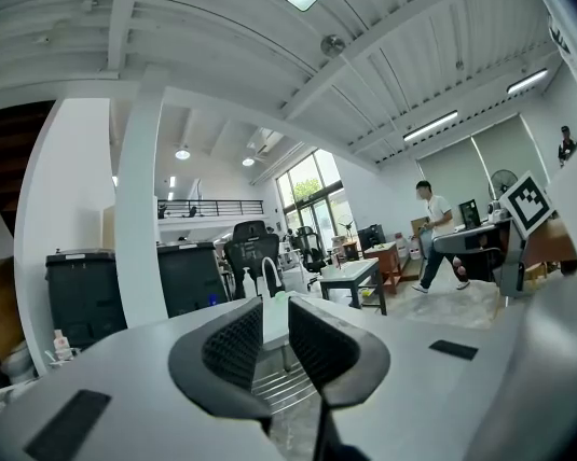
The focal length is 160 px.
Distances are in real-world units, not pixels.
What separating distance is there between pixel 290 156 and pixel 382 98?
17.136 ft

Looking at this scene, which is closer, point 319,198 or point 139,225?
point 139,225

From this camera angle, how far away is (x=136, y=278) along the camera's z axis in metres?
0.628

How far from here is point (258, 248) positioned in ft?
4.950

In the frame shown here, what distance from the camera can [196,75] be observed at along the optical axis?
1.049 m

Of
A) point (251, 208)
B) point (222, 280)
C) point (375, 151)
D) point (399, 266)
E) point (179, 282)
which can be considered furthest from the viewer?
point (251, 208)

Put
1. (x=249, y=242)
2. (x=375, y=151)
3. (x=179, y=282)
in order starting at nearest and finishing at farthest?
(x=179, y=282) → (x=249, y=242) → (x=375, y=151)

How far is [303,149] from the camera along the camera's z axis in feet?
20.624

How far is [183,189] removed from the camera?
5820mm

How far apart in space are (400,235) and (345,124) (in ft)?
11.813

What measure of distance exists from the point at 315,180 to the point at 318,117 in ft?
14.037

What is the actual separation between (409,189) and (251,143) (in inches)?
231.69

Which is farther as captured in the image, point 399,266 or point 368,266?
point 399,266

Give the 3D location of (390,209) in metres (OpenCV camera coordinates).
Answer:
(3.148, -0.605, 4.580)

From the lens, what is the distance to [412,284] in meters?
2.593

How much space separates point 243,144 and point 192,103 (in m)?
5.933

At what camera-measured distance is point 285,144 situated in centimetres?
642.1

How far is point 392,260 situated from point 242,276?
2548mm

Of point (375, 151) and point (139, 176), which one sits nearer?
point (139, 176)

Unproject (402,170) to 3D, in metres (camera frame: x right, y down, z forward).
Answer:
(3.452, -1.731, 4.195)

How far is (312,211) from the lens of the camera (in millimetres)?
6615

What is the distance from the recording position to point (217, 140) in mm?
5643

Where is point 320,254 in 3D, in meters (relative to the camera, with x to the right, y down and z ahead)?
(0.605, 0.456, 3.030)
